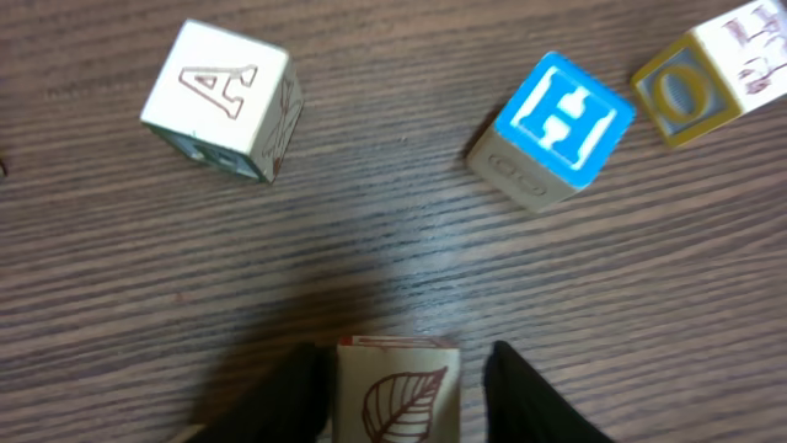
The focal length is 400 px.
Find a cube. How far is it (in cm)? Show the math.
Pixel: (545, 147)
Opposite edges: (510, 196), (593, 79)
Span in the image = √((593 - 510)² + (196 - 79)²) = 143 px
Physical span ≈ 4.0 cm
Distance from the camera = focal length × physical span / span in the image = 400 × 4.0 / 143 = 11.2 cm
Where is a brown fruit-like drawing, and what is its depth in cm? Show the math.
Pixel: (397, 414)
Opposite edges: (364, 404), (433, 404)
Span in the image = 433 - 364 = 69 px
Physical span ≈ 1.6 cm
Distance from the camera = focal length × physical span / span in the image = 400 × 1.6 / 69 = 9.3 cm
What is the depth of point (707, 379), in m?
0.129
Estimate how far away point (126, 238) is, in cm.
12.6
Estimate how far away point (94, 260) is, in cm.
12.4
